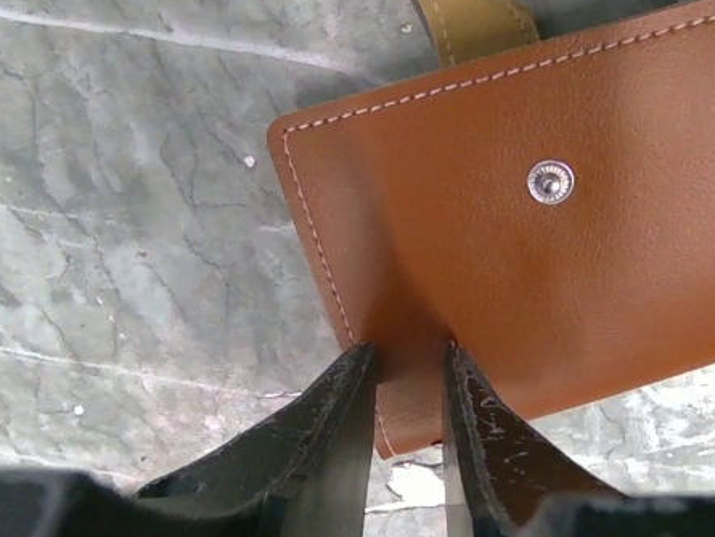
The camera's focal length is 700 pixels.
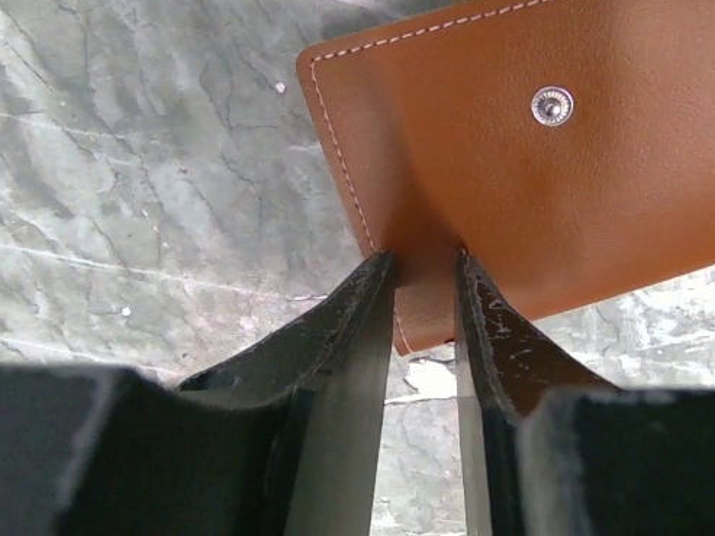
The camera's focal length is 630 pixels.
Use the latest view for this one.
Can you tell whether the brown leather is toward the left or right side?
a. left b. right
b. right
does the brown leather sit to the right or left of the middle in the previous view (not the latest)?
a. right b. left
a. right
